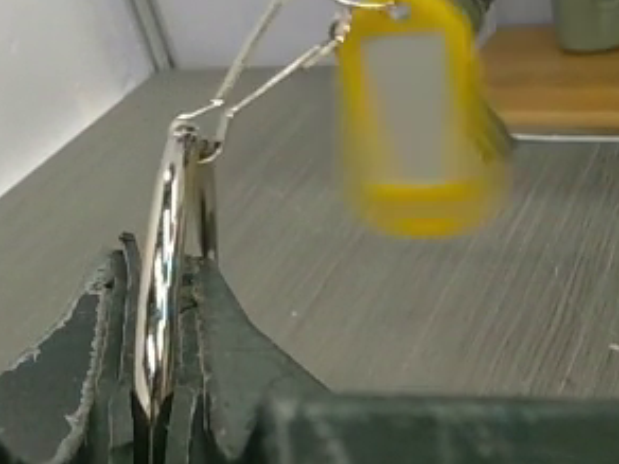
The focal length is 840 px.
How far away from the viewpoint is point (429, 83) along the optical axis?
0.466 ft

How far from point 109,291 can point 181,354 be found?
2.6 cm

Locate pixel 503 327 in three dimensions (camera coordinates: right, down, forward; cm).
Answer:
(11.0, 5.4, 50.9)

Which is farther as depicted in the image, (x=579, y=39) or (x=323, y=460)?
(x=579, y=39)

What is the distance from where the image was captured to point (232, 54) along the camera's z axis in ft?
3.254

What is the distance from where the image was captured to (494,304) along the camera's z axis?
0.527 meters

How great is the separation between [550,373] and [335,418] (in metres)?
0.459

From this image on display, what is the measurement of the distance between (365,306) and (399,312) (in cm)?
2.4

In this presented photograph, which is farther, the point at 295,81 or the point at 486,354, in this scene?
the point at 295,81

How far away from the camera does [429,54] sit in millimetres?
140

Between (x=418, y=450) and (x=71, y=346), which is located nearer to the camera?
(x=418, y=450)

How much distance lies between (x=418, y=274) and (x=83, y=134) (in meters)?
0.505

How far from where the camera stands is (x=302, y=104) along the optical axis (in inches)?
32.81

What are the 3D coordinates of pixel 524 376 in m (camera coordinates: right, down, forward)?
(0.113, 0.076, 0.474)

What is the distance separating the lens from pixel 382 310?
1.788 feet

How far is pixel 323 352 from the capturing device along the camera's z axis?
20.70 inches

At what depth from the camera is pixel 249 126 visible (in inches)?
32.44

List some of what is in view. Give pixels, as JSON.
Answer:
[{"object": "keys", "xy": [170, 215]}, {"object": "thin silver wire keyring", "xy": [263, 58]}]
